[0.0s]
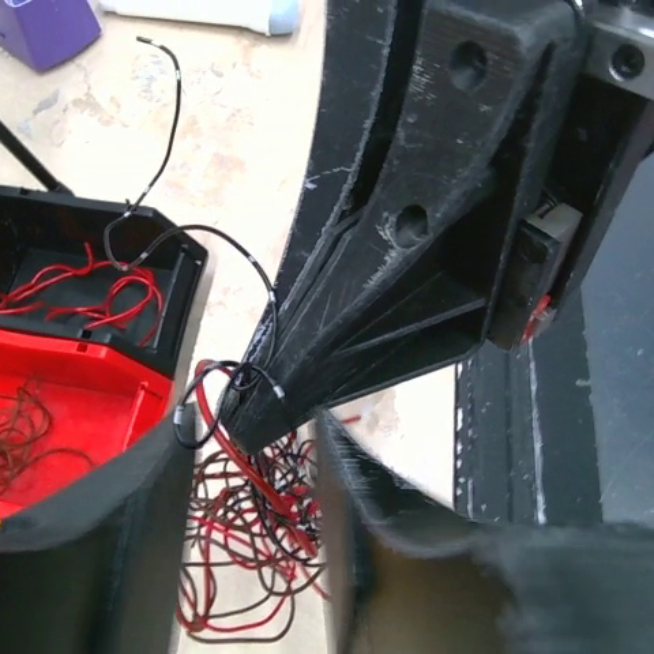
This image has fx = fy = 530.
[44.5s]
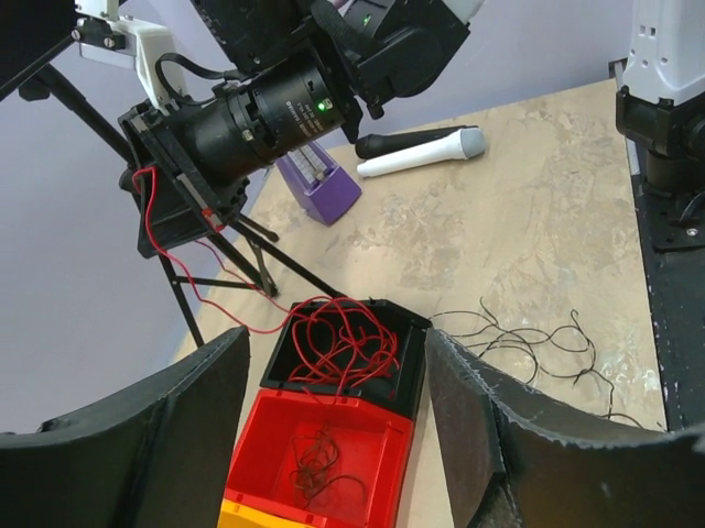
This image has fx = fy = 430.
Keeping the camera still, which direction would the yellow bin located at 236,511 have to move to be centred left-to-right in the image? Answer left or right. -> Right
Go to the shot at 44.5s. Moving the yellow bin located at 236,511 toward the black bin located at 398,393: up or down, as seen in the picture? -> Up
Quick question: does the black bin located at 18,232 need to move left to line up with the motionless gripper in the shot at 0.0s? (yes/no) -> No
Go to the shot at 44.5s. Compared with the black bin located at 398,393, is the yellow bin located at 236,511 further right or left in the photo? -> Left
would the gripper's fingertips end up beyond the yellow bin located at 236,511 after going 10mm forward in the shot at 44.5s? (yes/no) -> No
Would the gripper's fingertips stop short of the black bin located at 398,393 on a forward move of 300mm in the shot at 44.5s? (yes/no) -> No
